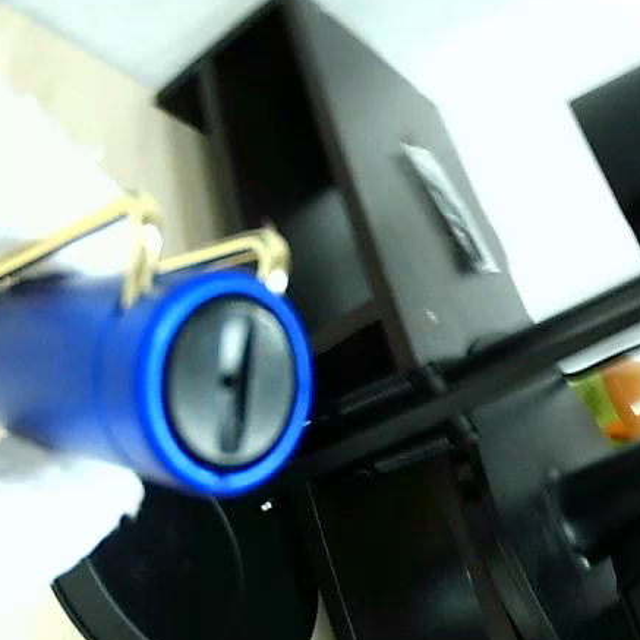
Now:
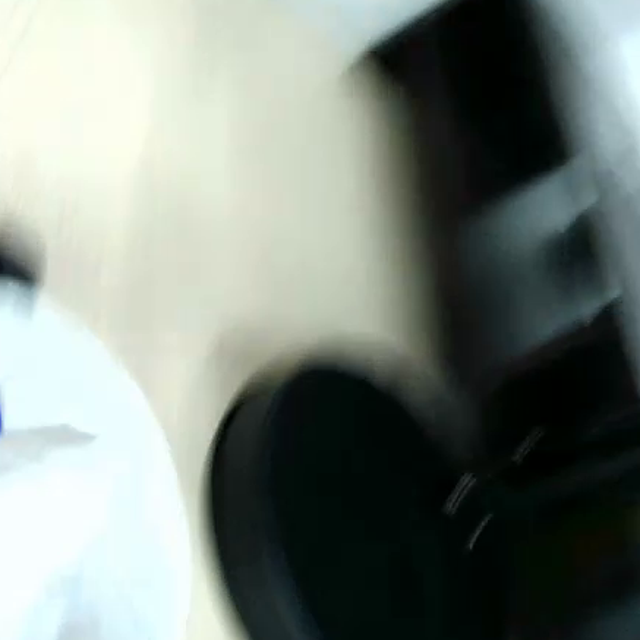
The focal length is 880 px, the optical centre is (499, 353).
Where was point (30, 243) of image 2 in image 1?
out of view
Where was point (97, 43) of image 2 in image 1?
out of view
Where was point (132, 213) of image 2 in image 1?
out of view
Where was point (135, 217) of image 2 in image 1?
out of view
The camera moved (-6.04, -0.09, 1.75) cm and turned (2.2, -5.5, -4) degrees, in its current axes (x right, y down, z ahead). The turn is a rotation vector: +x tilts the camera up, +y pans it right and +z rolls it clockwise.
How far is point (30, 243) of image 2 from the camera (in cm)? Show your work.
Match in image 1: out of view, so can't triangulate
Depth ≈ 25.6 cm
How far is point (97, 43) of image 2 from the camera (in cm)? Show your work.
Match in image 1: out of view, so can't triangulate
Depth ≈ 32.9 cm
